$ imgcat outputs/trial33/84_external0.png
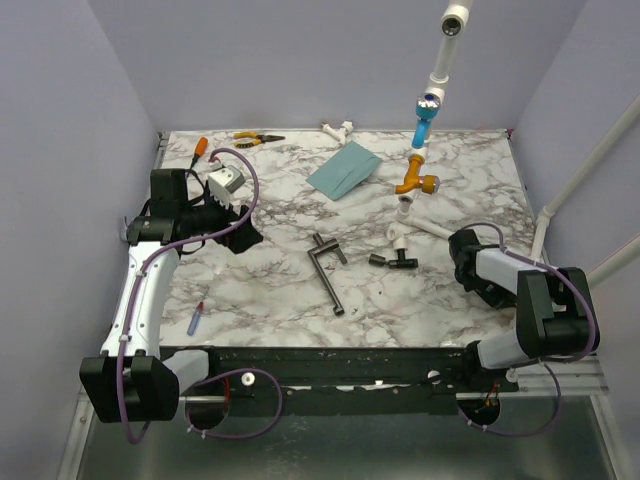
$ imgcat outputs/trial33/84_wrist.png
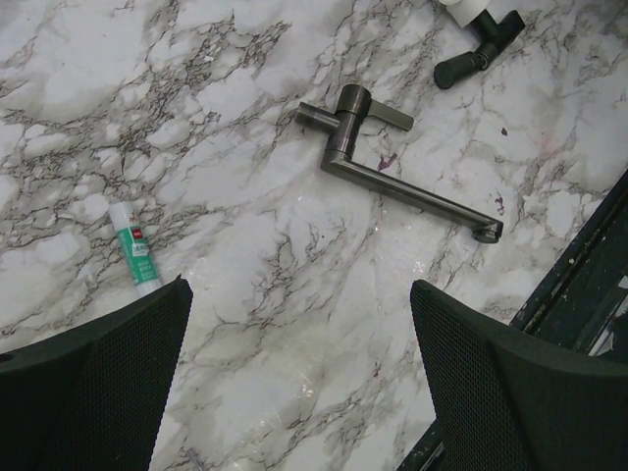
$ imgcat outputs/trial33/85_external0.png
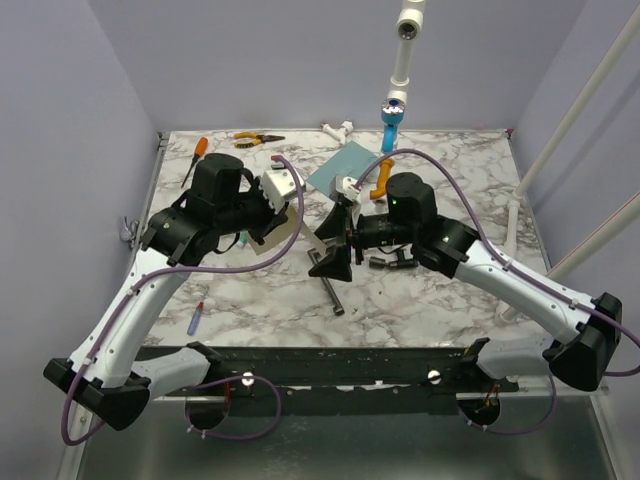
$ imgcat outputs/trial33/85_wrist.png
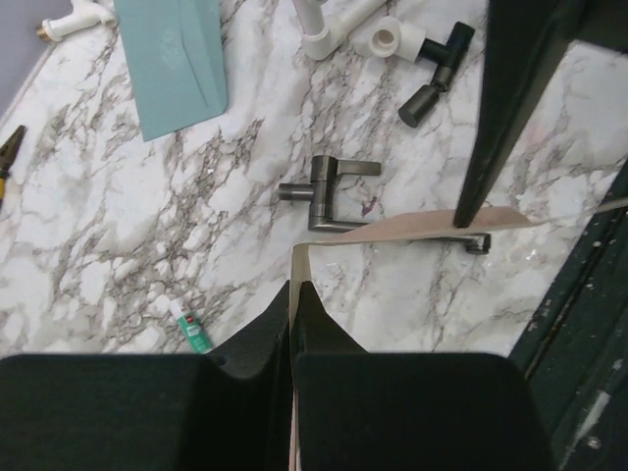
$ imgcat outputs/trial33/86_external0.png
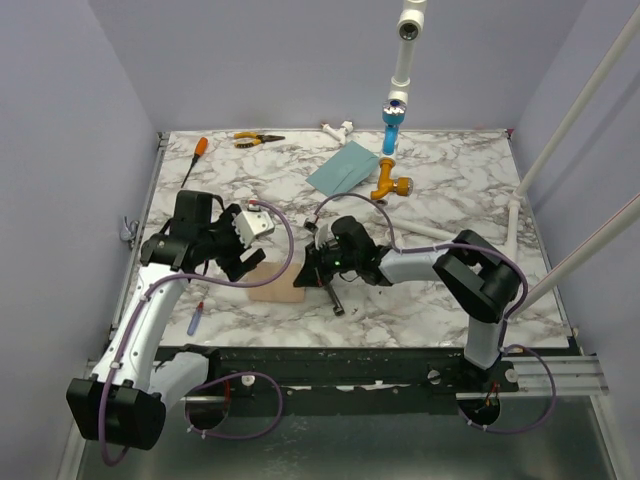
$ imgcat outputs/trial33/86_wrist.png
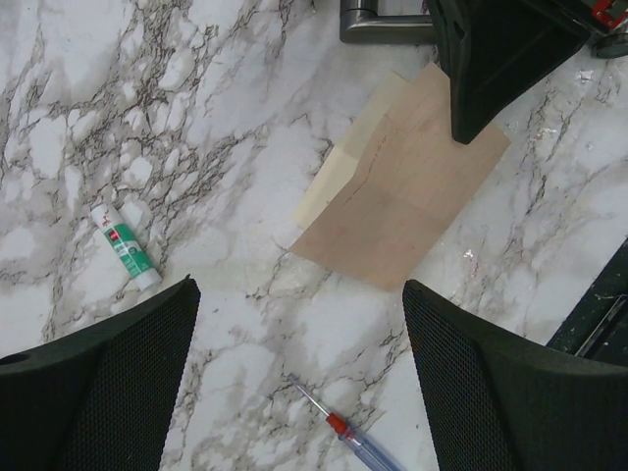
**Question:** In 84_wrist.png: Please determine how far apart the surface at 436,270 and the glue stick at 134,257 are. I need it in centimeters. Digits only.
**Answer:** 27.8

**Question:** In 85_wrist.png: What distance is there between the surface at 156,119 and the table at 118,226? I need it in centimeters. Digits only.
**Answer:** 14.6

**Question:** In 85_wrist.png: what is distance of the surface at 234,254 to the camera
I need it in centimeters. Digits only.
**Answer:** 45.7

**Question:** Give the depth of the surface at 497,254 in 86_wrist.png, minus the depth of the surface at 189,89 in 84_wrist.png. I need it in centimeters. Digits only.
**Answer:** -6.9

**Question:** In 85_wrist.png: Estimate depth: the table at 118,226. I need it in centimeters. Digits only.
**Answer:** 48.5

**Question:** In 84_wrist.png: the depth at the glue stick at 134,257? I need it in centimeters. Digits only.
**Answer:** 31.2

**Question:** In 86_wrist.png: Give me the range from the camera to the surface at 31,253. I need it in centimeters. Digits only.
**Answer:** 36.9

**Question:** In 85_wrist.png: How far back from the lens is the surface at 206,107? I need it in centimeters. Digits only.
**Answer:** 48.4

